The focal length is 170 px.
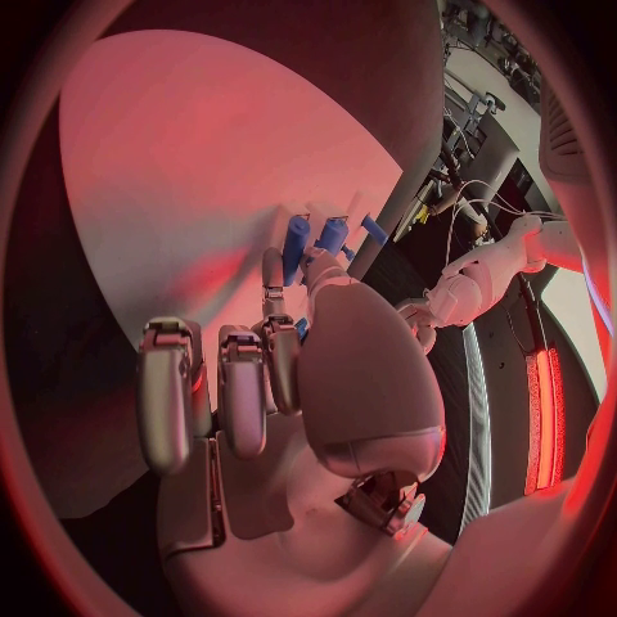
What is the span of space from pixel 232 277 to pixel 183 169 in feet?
0.236

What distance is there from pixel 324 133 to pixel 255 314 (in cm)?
14.9

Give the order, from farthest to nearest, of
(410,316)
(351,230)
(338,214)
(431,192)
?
(431,192)
(410,316)
(351,230)
(338,214)

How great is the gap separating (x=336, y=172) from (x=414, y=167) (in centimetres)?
32.9

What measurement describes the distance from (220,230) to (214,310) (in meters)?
0.057

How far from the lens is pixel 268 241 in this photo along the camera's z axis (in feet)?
0.406

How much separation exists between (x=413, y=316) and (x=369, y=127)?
13.10 inches

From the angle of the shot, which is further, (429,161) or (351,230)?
(429,161)

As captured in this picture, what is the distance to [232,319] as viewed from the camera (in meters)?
0.153

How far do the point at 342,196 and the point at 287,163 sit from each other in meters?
0.088

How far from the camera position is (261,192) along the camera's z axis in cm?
9.1

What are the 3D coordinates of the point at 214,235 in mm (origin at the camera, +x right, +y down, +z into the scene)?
(-49, -32, 85)

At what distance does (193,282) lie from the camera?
0.092 m

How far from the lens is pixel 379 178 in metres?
0.196

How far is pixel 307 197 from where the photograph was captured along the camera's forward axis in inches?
4.88

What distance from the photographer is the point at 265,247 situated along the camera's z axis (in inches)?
4.95

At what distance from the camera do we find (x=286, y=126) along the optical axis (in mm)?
72

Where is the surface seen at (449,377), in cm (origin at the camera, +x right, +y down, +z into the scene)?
(162.7, 62.2, 148.1)

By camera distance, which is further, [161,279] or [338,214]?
[338,214]

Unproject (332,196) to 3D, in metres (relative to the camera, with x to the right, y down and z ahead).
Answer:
(0.026, -0.083, 0.146)

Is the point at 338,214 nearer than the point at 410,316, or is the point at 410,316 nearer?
the point at 338,214

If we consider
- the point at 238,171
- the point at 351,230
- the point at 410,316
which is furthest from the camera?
the point at 410,316

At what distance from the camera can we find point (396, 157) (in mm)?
197
